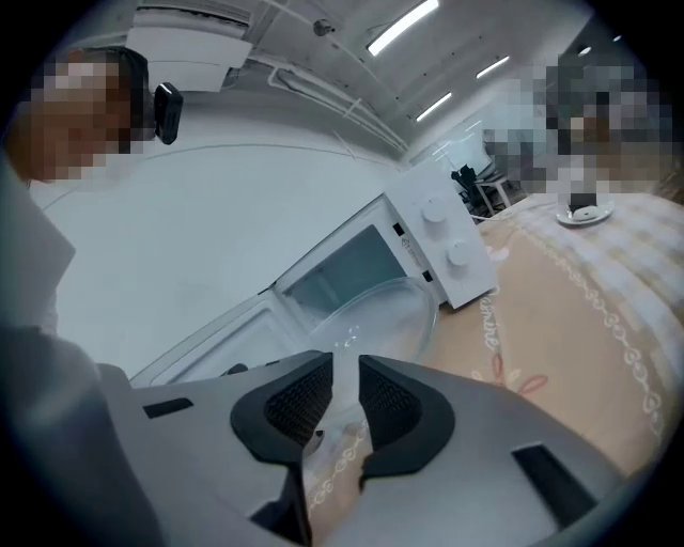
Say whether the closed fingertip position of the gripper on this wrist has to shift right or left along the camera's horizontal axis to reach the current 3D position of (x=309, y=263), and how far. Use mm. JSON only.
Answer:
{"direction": "left", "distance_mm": 66}

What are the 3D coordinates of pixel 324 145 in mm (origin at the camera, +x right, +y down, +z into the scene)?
(-238, -1638, 1660)

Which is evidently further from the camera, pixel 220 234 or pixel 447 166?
pixel 447 166

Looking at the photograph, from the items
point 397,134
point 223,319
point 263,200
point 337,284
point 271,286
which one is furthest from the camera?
point 397,134

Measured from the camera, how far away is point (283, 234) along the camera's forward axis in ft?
3.017

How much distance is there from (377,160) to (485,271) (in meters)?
3.428

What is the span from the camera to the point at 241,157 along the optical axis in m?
0.880

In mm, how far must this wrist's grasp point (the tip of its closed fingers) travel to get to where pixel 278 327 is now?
295

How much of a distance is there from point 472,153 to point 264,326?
5.670 metres

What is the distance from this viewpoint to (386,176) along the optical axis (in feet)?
8.549

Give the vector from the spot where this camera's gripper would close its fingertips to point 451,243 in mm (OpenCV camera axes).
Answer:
(172, -107, 111)

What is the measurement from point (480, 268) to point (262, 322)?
43.4 cm

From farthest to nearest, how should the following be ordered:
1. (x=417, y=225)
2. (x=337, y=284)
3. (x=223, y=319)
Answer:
(x=337, y=284) → (x=223, y=319) → (x=417, y=225)

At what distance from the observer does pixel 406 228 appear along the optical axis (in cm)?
24.1

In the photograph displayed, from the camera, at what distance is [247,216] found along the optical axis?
79.9 cm

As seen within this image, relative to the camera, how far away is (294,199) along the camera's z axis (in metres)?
1.069

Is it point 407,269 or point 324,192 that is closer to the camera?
point 407,269

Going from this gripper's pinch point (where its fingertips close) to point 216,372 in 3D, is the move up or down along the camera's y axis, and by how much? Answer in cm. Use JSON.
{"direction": "down", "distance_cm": 11.5}

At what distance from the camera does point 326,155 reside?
5.216 ft

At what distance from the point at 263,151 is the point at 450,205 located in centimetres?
148.0

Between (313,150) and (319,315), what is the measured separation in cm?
182.1

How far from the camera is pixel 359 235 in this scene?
304 mm

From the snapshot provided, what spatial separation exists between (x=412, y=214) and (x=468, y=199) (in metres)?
4.515

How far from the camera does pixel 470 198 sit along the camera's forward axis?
306.6 centimetres

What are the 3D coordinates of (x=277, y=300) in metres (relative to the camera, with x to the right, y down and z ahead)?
(-0.162, 0.055, 0.376)

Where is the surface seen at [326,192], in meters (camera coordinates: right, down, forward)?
(-0.152, -0.760, 1.330)

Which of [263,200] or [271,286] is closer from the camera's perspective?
[271,286]
